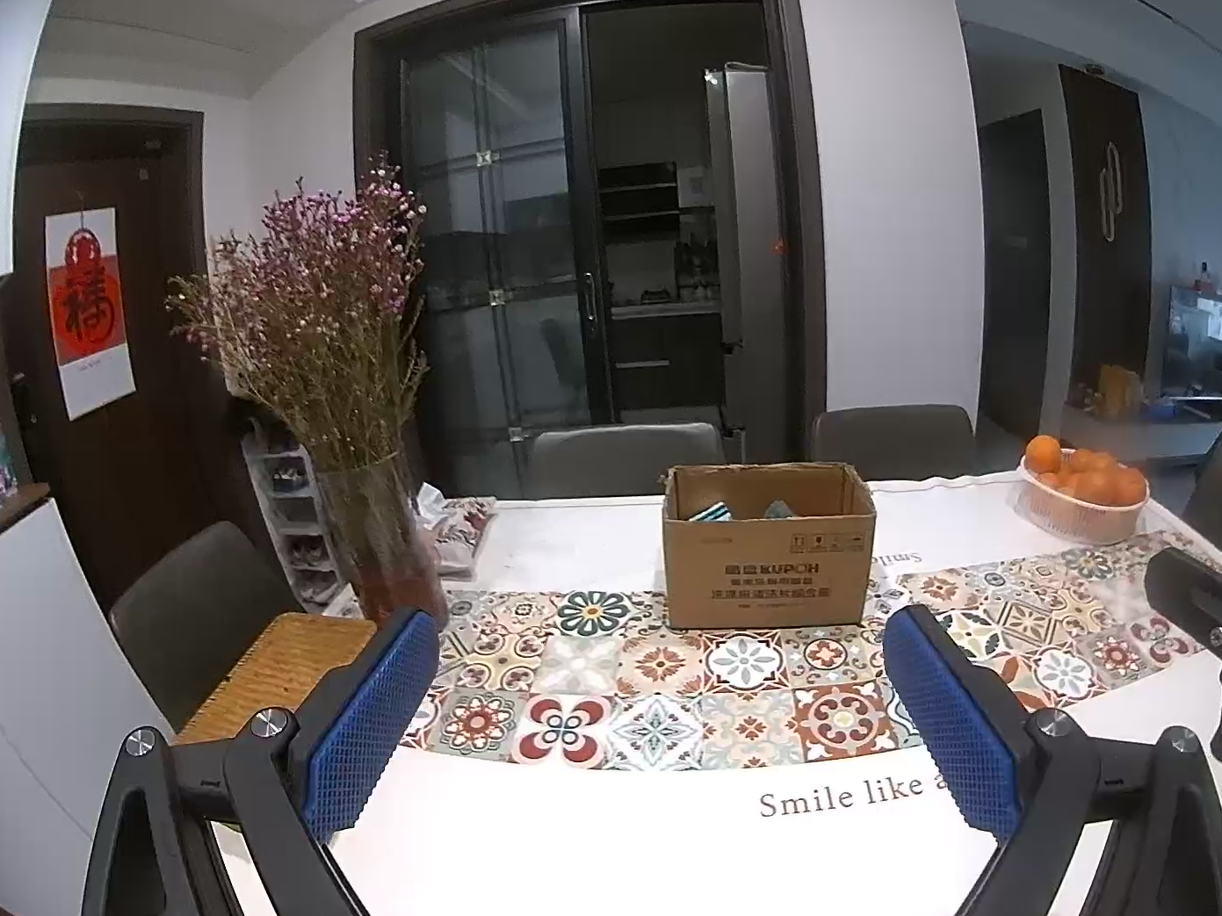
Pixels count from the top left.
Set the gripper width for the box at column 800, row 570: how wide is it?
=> About 22.9 cm
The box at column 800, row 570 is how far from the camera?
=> About 57.0 cm
